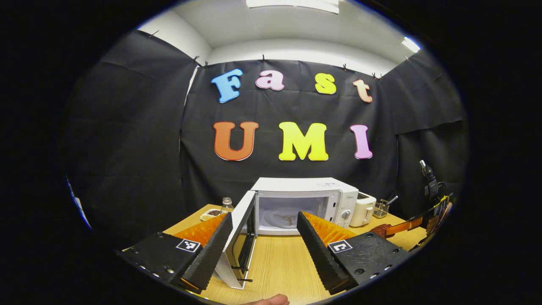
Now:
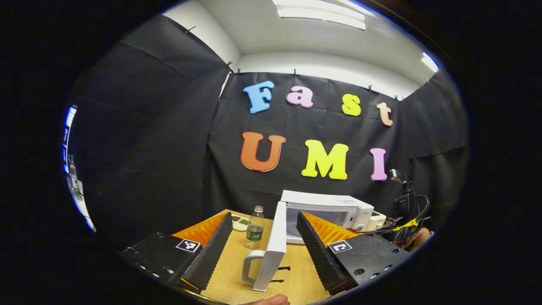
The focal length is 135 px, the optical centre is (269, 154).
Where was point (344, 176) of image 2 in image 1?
[324, 157]
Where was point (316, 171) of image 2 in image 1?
[294, 154]
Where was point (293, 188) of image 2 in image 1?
[272, 174]
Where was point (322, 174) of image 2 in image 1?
[301, 157]
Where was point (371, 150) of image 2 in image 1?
[351, 127]
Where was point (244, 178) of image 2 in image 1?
[221, 170]
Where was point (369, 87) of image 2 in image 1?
[344, 66]
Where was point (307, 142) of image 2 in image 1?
[281, 125]
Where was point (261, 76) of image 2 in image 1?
[229, 65]
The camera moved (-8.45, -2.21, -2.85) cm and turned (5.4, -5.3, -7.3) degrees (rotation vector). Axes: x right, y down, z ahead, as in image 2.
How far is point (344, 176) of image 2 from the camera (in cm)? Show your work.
In image 1: (324, 157)
Lens distortion: too large to triangulate
Depth by eye ≈ 84.0 cm
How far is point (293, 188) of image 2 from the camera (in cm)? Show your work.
In image 1: (272, 174)
Lens distortion: too large to triangulate
Depth by eye ≈ 85.9 cm
